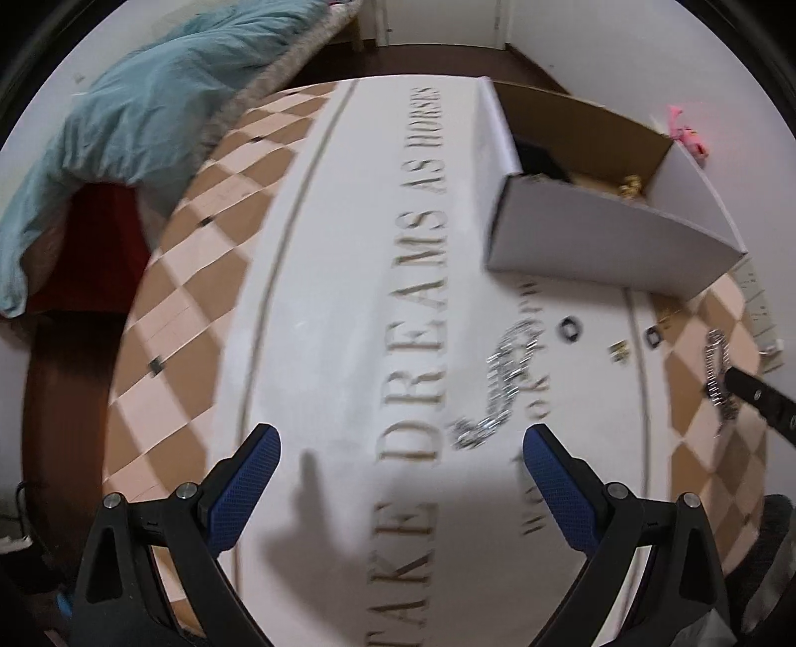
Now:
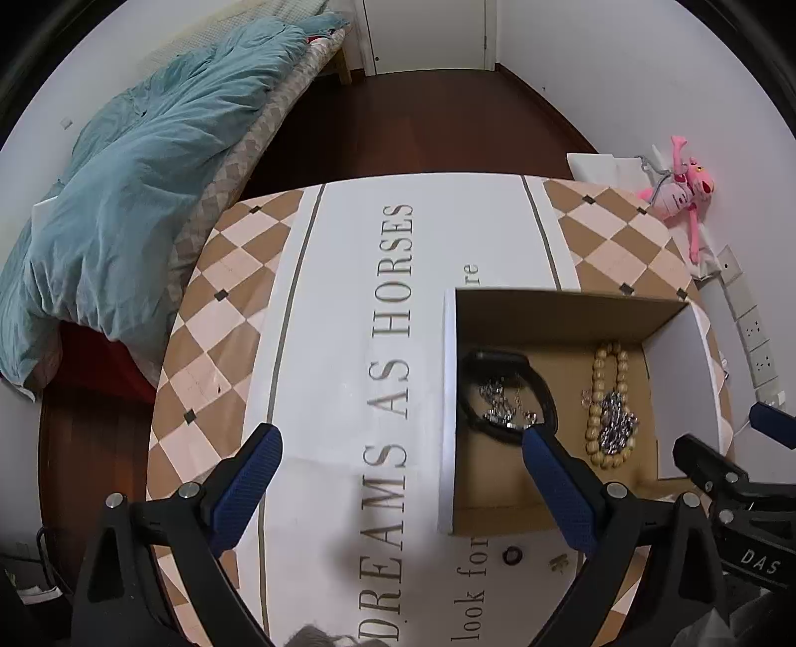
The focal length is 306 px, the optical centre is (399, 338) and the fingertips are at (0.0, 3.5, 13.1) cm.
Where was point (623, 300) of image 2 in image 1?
[630, 123]
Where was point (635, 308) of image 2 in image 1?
[642, 136]
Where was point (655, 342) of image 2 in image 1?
[653, 186]
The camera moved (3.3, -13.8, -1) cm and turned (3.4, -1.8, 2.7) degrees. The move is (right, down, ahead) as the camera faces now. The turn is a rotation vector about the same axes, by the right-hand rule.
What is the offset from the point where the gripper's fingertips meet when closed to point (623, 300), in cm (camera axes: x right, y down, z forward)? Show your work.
Match in image 1: (630, 123)
Lens distortion: too large to triangulate
Depth by eye ≈ 14.8 cm
Right of the camera ≈ 13.5 cm
Down from the camera ≈ -2.3 cm
Offset = (right, down, depth) - fingertips = (13.5, -2.3, 14.8) - (0.0, 3.5, 13.1) = (13.5, -5.8, 1.7) cm
Is that point where the fingertips would close? no
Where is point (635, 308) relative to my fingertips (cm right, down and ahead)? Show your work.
Match in image 1: (642, 136)
Lens distortion: too large to triangulate
Depth by eye ≈ 15.4 cm
Right of the camera ≈ 15.3 cm
Down from the camera ≈ -1.9 cm
Offset = (right, down, depth) - fingertips = (15.3, -1.9, 15.4) - (0.0, 3.5, 13.1) = (15.3, -5.4, 2.3) cm
Is that point where the fingertips would close? no
